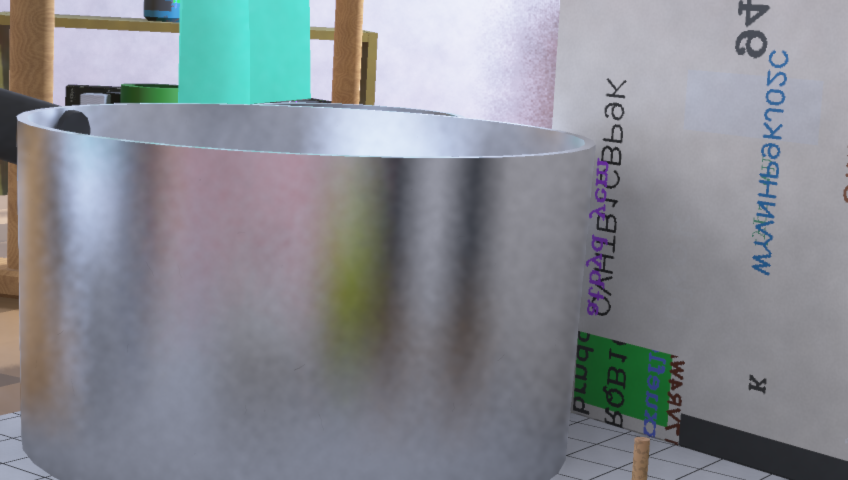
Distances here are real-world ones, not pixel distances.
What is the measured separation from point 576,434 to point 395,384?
11.7 centimetres

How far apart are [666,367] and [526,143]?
0.282 ft

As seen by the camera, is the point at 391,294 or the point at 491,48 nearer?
the point at 391,294

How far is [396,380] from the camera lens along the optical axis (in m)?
0.403

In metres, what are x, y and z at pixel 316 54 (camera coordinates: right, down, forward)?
(-0.221, -0.381, 3.239)

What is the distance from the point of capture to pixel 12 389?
0.529 m

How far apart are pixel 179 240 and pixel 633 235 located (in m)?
0.167

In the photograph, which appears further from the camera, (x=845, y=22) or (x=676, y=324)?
(x=676, y=324)

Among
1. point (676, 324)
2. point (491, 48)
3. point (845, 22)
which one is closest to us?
point (845, 22)

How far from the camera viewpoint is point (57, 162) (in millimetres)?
415

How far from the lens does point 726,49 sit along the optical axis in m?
0.471

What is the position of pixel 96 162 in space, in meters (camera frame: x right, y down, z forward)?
(-0.084, -0.020, 0.404)

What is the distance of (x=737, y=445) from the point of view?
1.566 feet

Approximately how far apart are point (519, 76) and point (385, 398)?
116.09 inches

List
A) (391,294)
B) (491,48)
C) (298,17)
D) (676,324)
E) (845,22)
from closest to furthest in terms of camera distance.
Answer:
(391,294) → (845,22) → (676,324) → (298,17) → (491,48)

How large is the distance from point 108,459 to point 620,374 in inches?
6.91

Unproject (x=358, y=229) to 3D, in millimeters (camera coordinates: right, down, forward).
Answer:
(-16, -3, 392)

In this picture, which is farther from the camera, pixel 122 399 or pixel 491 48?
pixel 491 48

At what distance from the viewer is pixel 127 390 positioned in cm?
40.8

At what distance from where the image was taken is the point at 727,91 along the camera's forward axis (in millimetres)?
472

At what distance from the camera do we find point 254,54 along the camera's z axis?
0.858 meters

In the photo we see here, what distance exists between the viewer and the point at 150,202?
397 millimetres

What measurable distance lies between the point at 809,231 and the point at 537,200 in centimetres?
8.8
